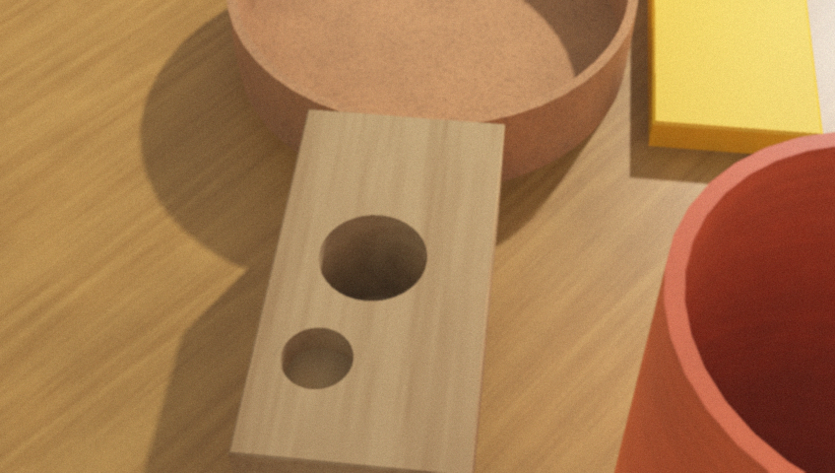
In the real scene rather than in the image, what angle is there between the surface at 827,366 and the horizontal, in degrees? 90
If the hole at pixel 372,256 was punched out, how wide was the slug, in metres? 0.025
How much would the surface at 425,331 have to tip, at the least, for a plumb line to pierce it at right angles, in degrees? 0
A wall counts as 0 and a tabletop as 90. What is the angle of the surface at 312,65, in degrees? 90
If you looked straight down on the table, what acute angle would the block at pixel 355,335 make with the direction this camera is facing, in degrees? 7
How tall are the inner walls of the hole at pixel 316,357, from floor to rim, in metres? 0.008
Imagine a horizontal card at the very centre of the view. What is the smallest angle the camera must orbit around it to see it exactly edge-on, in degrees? 51
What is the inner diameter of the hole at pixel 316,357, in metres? 0.016
